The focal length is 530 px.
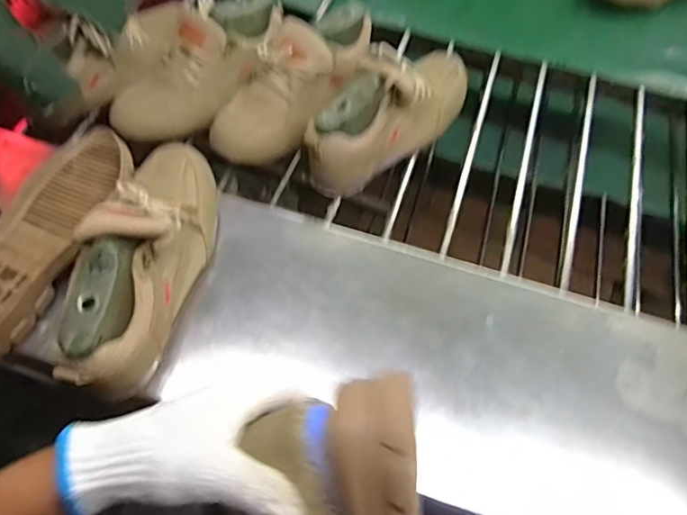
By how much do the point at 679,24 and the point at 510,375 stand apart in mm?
689

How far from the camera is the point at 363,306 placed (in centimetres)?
54.0

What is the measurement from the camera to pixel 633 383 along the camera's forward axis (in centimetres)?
51.4

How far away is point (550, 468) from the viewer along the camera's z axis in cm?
47.4

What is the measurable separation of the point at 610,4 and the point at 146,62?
28.55 inches

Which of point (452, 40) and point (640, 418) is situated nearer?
point (640, 418)

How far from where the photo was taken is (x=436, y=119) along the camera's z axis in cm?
65.8

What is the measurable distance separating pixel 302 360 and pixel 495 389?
0.185 meters

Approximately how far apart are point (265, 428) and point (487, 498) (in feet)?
0.741

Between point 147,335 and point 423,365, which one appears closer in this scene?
point 147,335

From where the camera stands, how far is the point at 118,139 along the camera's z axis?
0.588m

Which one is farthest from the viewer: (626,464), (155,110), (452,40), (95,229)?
(452,40)

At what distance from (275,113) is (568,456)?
1.551ft

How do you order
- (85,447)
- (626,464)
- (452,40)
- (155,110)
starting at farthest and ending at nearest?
(452,40)
(155,110)
(626,464)
(85,447)

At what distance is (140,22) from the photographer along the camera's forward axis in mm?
685

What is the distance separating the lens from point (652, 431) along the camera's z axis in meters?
0.492

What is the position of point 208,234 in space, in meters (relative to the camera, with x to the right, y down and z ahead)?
(-0.139, -0.024, 0.539)

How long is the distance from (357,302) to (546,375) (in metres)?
0.195

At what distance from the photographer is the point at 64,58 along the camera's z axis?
61.7cm

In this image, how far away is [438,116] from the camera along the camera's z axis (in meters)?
0.661

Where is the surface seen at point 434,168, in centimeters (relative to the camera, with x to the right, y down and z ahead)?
(18.7, -18.3, 109.7)

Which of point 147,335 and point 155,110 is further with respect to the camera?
point 155,110

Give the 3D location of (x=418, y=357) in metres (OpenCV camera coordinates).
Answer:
(0.072, 0.097, 0.512)
